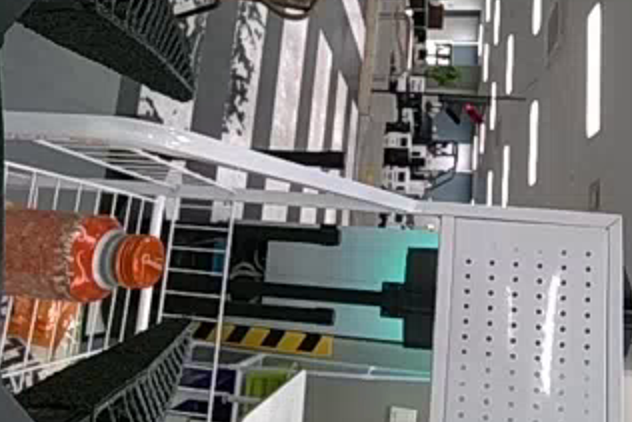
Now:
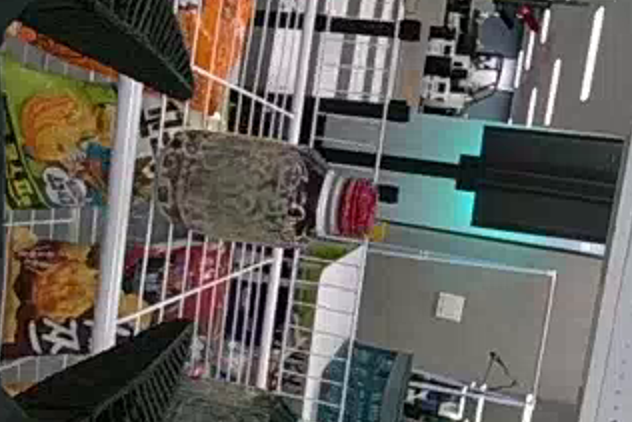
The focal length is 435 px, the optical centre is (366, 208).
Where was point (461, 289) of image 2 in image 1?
[409, 403]
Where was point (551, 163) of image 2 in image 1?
hidden
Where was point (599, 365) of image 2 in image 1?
out of view
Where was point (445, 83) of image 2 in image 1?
[404, 172]
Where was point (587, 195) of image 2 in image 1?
hidden
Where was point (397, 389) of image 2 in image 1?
out of view
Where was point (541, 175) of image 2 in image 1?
hidden
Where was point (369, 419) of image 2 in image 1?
out of view
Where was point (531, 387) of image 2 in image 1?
out of view
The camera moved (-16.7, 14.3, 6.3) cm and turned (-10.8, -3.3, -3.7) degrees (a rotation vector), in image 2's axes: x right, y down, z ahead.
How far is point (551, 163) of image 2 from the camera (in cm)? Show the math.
In image 1: hidden, so can't triangulate
Depth ≈ 137.3 cm
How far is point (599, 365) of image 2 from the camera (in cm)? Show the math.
In image 1: out of view, so can't triangulate
Depth ≈ 42.9 cm
